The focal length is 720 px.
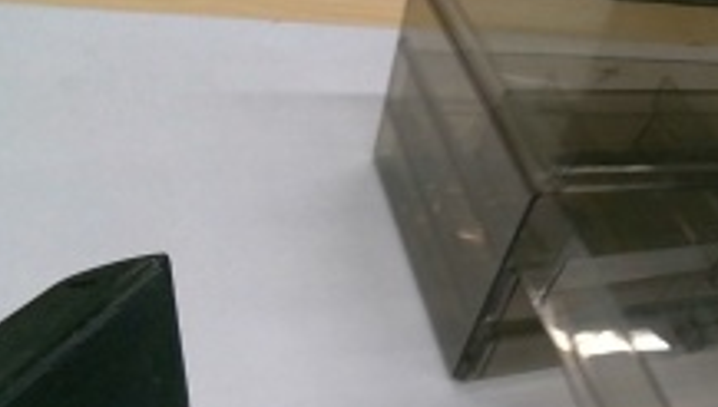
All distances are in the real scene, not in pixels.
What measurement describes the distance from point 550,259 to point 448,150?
7.0cm

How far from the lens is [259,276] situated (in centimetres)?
30.7

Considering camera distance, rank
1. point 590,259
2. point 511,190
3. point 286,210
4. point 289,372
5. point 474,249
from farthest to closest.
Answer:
point 286,210 > point 289,372 > point 474,249 > point 511,190 > point 590,259

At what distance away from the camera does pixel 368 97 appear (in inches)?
16.02

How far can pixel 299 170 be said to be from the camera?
35.6 cm

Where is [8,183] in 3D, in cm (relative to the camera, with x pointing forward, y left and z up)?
(32.3, 14.1, 0.7)

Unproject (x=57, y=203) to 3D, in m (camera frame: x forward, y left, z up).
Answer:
(0.319, 0.121, -0.001)

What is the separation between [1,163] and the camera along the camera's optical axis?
331 mm

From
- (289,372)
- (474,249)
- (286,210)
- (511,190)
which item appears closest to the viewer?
(511,190)

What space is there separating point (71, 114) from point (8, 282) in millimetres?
100

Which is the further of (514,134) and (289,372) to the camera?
(289,372)

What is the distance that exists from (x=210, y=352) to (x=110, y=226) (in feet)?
0.243

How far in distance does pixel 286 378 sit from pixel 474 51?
0.139 meters

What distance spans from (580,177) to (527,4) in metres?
0.104

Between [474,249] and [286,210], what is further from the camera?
[286,210]

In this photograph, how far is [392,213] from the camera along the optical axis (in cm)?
34.4

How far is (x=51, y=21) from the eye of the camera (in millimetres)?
407

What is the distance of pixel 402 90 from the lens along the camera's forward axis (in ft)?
1.051

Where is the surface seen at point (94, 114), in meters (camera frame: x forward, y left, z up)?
(0.362, 0.120, 0.040)

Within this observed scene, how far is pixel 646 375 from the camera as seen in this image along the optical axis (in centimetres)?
17.9

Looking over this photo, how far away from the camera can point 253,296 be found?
299mm

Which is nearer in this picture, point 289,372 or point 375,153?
point 289,372

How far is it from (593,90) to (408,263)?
0.368ft
